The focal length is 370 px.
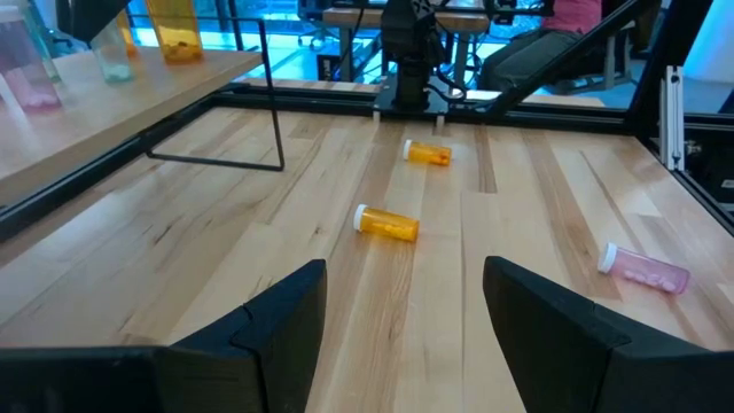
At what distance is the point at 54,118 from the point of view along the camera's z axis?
24.4cm

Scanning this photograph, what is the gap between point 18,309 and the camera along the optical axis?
0.974 feet

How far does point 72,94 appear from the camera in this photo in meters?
0.285

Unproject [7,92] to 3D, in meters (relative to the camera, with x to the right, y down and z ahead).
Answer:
(-0.284, -0.092, 0.288)

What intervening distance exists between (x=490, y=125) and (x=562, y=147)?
119 mm

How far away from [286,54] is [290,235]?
12.032ft

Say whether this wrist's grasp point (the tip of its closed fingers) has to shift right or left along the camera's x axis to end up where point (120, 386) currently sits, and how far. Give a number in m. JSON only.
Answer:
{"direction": "left", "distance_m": 0.035}

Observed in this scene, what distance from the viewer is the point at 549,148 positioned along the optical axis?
550 millimetres

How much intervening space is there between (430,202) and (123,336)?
0.315 meters

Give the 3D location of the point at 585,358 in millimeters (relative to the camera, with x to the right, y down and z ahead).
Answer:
(37, 26, 63)

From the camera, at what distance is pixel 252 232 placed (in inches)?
15.04

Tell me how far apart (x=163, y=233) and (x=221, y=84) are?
0.163 metres

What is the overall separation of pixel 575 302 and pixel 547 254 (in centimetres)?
31.0

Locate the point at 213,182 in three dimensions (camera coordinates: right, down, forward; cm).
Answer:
(-19.6, -3.4, 46.3)

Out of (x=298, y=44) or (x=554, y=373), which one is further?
(x=298, y=44)

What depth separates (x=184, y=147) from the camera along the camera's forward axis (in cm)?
54.6

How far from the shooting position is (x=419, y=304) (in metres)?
0.305

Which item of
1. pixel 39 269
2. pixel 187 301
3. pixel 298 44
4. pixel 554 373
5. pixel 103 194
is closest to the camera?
pixel 554 373

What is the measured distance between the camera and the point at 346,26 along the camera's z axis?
1.844 metres

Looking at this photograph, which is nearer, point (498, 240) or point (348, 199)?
point (498, 240)

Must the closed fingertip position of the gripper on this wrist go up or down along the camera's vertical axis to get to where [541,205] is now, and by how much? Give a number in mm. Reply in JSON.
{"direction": "up", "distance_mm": 24}

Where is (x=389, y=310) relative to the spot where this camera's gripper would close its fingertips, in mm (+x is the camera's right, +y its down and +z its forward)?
(5, 62, 190)

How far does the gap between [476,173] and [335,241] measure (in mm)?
223

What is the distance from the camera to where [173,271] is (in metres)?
0.334

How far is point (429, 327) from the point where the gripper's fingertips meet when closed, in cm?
19.4

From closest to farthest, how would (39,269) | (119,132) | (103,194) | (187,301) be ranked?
(119,132)
(187,301)
(39,269)
(103,194)

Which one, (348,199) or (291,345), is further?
(348,199)
